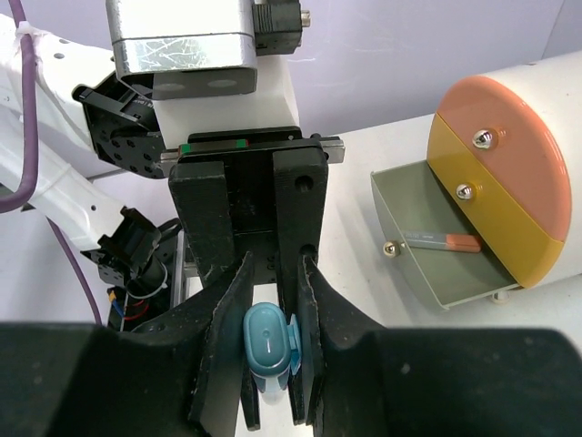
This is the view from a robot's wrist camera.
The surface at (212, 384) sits 6.6 centimetres from the camera.
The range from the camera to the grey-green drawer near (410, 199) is 51.7 centimetres.
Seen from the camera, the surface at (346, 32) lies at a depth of 63.0 centimetres.
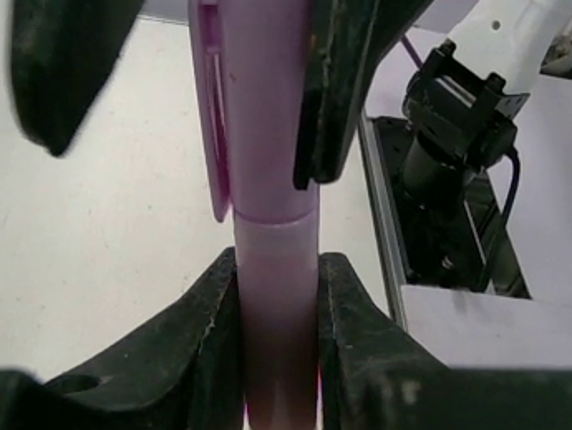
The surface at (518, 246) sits 58.9 centimetres from the camera.
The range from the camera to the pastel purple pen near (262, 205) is 10.2 centimetres.
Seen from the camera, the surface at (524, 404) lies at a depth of 3.3 centimetres.
